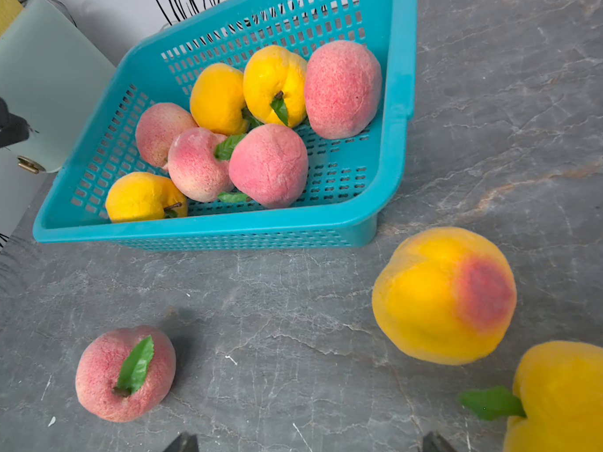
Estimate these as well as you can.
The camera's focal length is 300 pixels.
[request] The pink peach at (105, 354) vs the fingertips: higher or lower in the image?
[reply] In the image, the pink peach at (105, 354) appears higher than the fingertips.
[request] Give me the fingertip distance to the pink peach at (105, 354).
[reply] Looks like 215 mm.
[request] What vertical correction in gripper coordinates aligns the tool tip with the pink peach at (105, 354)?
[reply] You'd move 87 mm down.
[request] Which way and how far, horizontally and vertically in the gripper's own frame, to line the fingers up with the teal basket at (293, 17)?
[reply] Move 20 mm left and 152 mm up.
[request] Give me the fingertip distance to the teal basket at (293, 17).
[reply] Looks like 350 mm.
